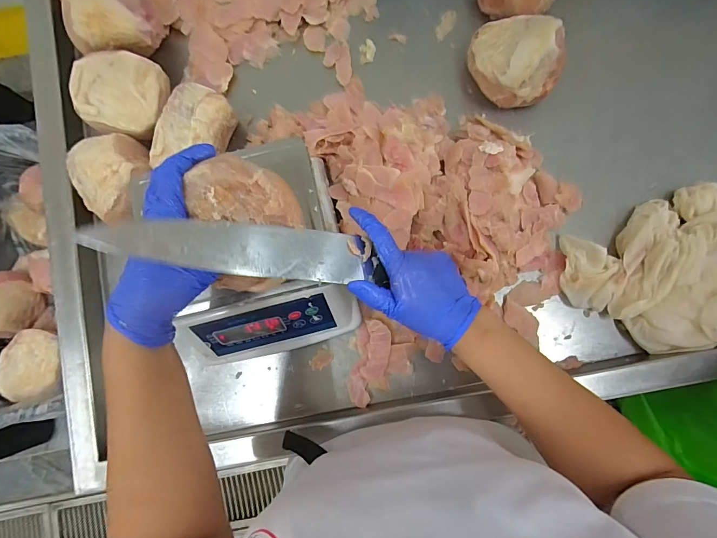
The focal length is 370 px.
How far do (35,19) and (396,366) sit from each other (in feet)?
2.48

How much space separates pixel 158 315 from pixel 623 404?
0.90 metres

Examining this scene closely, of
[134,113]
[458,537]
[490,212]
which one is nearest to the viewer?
[458,537]

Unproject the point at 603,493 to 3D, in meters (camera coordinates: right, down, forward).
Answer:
(0.204, 0.187, 0.298)

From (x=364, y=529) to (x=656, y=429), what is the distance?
2.553 feet

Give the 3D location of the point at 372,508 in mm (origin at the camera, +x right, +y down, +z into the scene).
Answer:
(10, 160, 243)

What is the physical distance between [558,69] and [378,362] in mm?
479

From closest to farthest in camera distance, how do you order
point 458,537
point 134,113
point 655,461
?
1. point 458,537
2. point 655,461
3. point 134,113

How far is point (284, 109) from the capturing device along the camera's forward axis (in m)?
0.59

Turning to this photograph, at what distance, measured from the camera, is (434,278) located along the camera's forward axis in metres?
0.37

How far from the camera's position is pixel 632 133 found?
21.62 inches

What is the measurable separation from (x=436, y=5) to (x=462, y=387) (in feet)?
1.97

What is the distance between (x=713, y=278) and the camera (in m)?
0.46

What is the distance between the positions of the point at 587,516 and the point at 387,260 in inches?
9.60

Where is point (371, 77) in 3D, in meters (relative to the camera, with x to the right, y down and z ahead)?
(0.022, -0.302, 0.605)

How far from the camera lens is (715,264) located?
0.47 meters

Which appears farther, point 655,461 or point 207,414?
point 207,414

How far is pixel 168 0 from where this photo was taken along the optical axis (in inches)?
24.83

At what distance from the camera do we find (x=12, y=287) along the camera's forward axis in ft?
2.55

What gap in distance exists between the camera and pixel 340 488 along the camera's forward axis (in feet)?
0.89

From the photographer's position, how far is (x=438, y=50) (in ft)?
1.99

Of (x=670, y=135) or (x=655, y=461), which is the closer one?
(x=655, y=461)

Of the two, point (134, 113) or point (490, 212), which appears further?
point (134, 113)
